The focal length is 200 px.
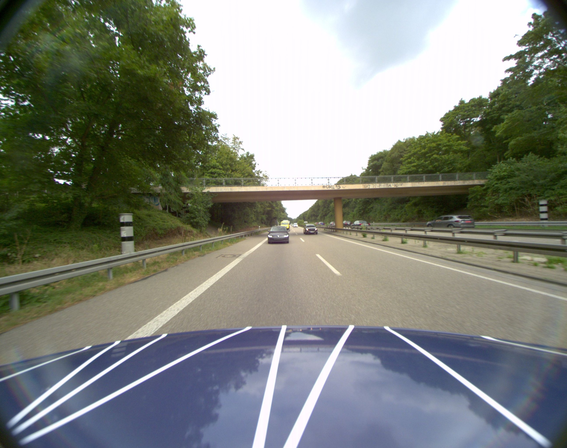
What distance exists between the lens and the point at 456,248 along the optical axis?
828 centimetres

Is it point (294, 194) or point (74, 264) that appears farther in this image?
point (294, 194)

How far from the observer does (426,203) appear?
34736 mm

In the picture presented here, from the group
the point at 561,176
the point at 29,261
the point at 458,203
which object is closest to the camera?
the point at 29,261

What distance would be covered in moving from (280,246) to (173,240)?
8227mm

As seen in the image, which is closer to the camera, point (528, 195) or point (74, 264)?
point (74, 264)

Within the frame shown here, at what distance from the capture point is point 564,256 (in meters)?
4.79

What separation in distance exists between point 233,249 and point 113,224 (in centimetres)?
685

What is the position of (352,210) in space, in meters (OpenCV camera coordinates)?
(25.36, -5.79, 74.49)

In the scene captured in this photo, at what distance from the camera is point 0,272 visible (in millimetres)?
6145

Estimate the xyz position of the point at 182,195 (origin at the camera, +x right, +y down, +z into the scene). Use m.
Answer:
(-9.98, -2.97, 19.49)

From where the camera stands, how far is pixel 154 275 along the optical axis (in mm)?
6860

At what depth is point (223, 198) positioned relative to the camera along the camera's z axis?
24273 mm

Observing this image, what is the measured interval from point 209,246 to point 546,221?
2608cm

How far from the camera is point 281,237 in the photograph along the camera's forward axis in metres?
15.7

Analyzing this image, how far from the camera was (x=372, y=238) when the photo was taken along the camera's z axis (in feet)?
50.2

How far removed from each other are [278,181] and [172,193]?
37.1ft

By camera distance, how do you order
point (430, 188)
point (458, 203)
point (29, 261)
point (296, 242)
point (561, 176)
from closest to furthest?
point (29, 261) → point (296, 242) → point (561, 176) → point (430, 188) → point (458, 203)

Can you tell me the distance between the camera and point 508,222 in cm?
1830

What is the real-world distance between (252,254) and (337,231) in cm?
1665

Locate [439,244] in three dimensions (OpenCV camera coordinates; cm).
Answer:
(785, 94, 1010)

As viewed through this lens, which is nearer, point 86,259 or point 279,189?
point 86,259

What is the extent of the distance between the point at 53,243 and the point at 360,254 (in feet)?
42.5
